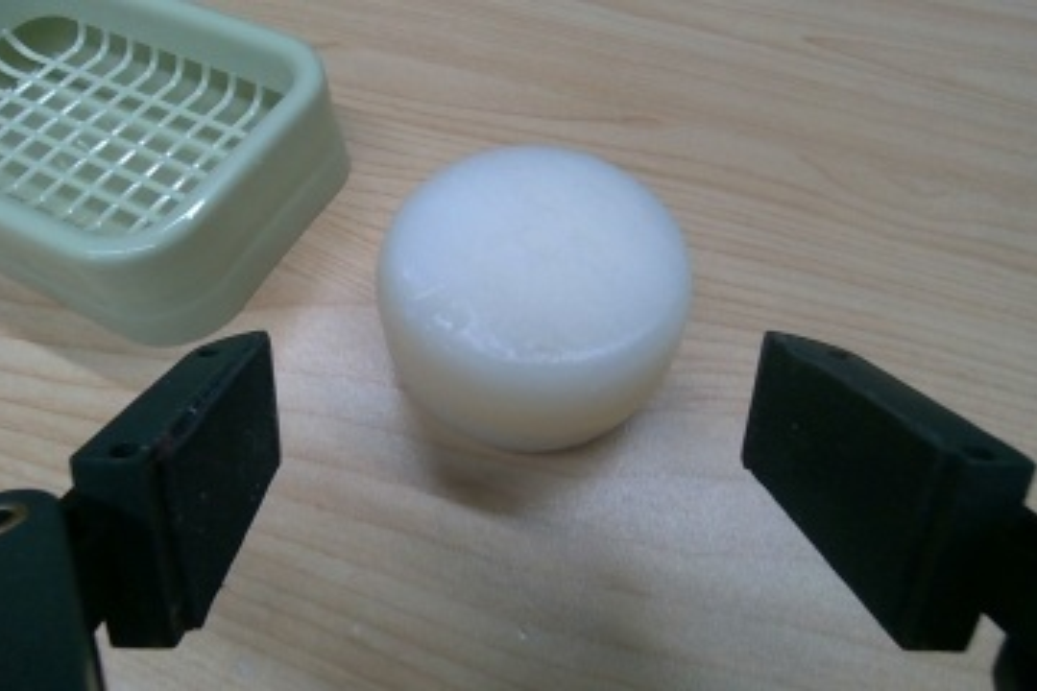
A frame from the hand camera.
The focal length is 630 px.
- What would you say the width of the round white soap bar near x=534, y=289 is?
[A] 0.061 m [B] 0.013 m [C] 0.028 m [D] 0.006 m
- [A]
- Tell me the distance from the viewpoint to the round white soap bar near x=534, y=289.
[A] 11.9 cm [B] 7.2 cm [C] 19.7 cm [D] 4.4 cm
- [A]
